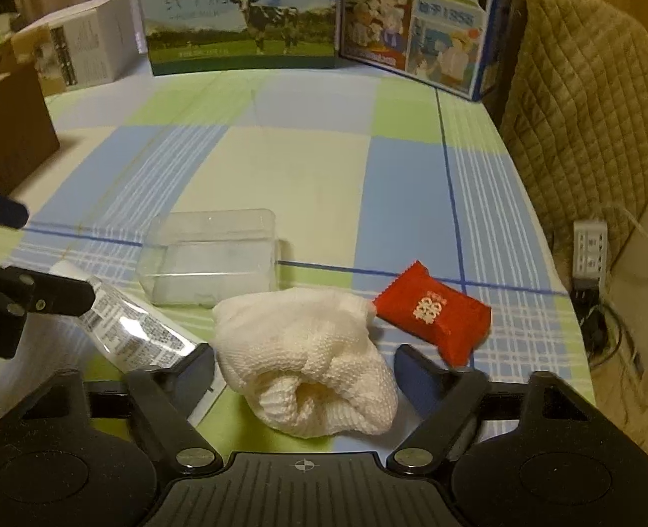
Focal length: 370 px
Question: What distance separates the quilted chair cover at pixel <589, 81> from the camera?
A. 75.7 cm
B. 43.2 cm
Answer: B

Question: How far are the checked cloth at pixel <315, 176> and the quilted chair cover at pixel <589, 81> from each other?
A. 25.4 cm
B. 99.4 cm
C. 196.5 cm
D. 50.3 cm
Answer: D

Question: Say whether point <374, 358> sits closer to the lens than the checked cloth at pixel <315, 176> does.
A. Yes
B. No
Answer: A

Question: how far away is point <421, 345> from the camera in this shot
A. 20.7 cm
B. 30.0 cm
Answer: A

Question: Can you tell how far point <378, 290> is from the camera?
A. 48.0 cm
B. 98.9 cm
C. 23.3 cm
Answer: C

